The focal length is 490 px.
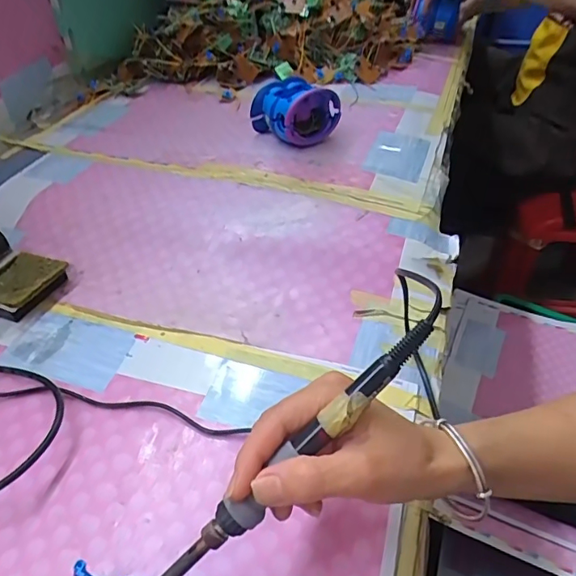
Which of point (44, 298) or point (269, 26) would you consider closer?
point (44, 298)

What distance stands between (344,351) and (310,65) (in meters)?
0.52

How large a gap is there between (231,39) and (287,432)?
0.71 meters

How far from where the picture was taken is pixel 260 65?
30.95 inches

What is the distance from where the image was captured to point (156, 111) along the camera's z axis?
72.7 cm

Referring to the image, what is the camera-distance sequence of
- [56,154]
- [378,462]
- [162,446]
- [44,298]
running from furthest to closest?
[56,154] > [44,298] > [162,446] > [378,462]

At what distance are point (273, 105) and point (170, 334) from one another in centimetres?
32.3

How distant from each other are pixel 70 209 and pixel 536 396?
0.77 metres

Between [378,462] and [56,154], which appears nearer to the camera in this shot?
[378,462]

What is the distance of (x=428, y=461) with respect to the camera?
26.9 centimetres

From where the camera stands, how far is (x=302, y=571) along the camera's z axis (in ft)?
1.00

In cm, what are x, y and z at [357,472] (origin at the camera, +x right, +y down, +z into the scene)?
(3.4, 9.0, 24.0)

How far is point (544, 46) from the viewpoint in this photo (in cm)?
95.1

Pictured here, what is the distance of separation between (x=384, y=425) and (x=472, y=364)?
0.66 metres

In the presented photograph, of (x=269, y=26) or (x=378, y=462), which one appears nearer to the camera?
(x=378, y=462)

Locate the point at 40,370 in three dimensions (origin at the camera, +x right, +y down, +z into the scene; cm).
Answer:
(-20.9, 6.9, 41.7)

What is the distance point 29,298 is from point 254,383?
22.6cm

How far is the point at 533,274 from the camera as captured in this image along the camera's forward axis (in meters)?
1.35

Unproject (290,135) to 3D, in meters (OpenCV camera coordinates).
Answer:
(0.002, -0.185, 0.600)

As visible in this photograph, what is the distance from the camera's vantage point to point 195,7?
0.78 meters

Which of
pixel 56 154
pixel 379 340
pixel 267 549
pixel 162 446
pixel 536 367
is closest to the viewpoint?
pixel 267 549

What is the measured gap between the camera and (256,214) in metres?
0.53

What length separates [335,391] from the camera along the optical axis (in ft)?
0.88
